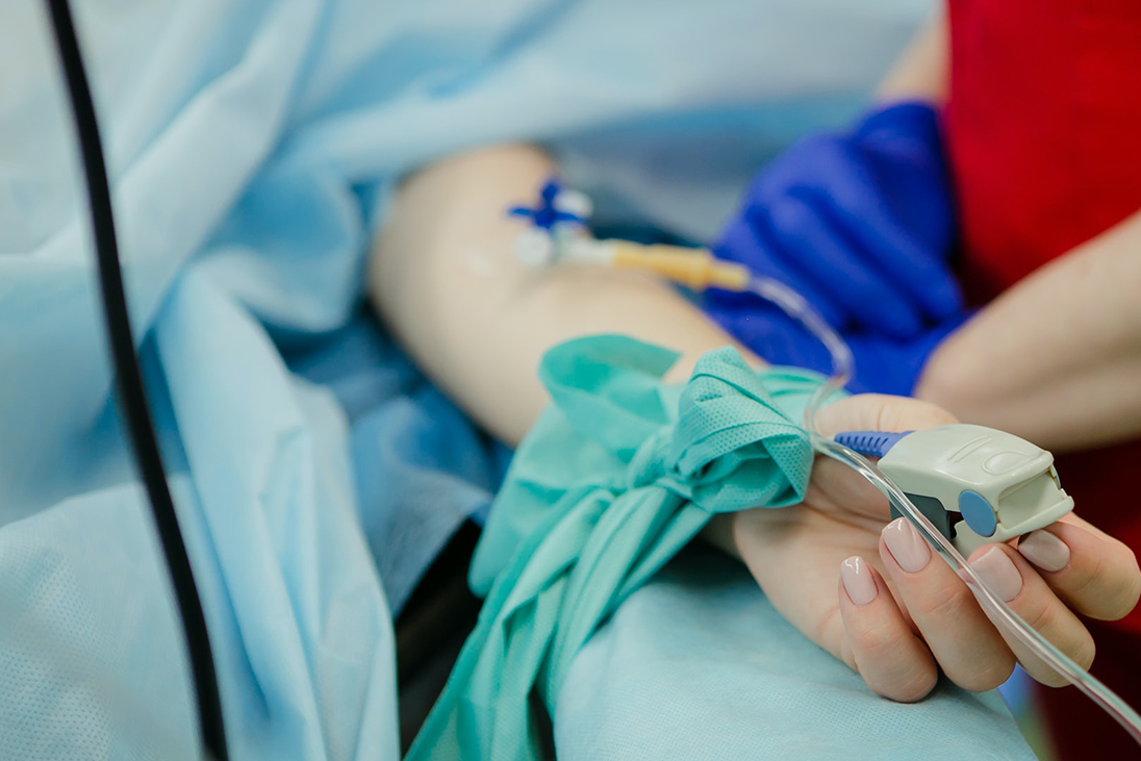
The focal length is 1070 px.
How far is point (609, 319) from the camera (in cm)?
57.9
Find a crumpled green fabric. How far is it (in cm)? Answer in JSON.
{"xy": [607, 518], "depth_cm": 46.2}
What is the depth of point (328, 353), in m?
0.662
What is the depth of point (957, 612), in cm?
36.7
